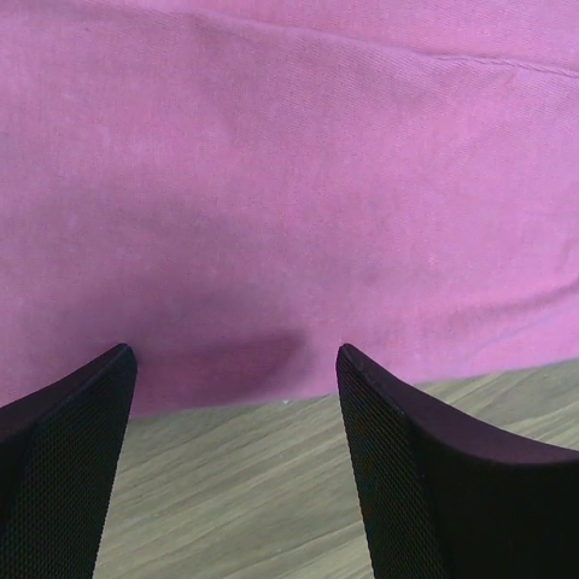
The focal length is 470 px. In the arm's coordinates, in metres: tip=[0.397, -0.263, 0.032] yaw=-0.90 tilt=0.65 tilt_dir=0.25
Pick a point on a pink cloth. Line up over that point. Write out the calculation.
Pink cloth: pixel (238, 187)
Going straight down, the gripper lands at: (223, 340)
Gap right in the image ≈ 0.006 m
Gap up in the image ≈ 0.050 m
Image right, in the arm's axes = (cos(yaw), sin(yaw)) = (cos(-0.90), sin(-0.90)) = (0.622, -0.783)
Image up, in the arm's axes = (-sin(yaw), cos(yaw)) = (0.783, 0.622)
Move = gap right · image right + gap up · image up = 0.006 · (0.622, -0.783) + 0.050 · (0.783, 0.622) = (0.043, 0.026) m
Goal = tip + move = (0.397, -0.263) + (0.043, 0.026) = (0.440, -0.237) m
Length of the move = √(0.043² + 0.026²) = 0.050 m
Already lined up (within 0.02 m)? 0.050 ≥ 0.02, so no
